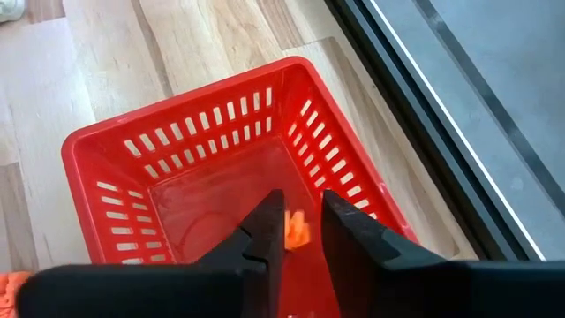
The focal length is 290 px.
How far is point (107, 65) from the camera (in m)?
0.189
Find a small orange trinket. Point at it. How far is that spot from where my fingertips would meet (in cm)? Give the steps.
Where the fingertips would meet: at (309, 207), depth ≈ 10.9 cm
Small orange trinket: at (297, 229), depth ≈ 16.3 cm
Ahead = object depth − fingertip depth = 16.3 − 10.9 = 5.4 cm
Right of the fingertips ≈ -0.2 cm
Down from the fingertips ≈ 2.1 cm
Distance = √(ahead² + right² + down²) = √(5.4² + (-0.2)² + 2.1²) = 5.8 cm
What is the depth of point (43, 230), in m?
0.153
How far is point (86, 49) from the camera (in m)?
0.191
